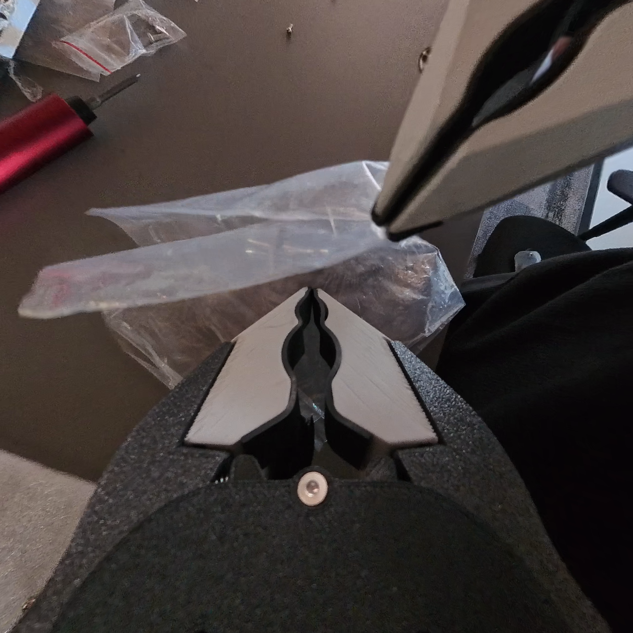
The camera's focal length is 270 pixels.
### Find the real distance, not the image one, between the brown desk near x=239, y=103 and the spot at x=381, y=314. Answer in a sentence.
Measured point to point, the brown desk near x=239, y=103 and the spot at x=381, y=314 are 154 mm apart.

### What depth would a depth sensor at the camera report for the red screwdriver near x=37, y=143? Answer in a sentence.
The camera sees the red screwdriver near x=37, y=143 at a depth of 128 mm.

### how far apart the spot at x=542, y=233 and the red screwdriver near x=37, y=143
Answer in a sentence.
Measured point to point, the spot at x=542, y=233 and the red screwdriver near x=37, y=143 are 1256 mm apart.

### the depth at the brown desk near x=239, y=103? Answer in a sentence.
The z-distance from the camera to the brown desk near x=239, y=103 is 161 mm.

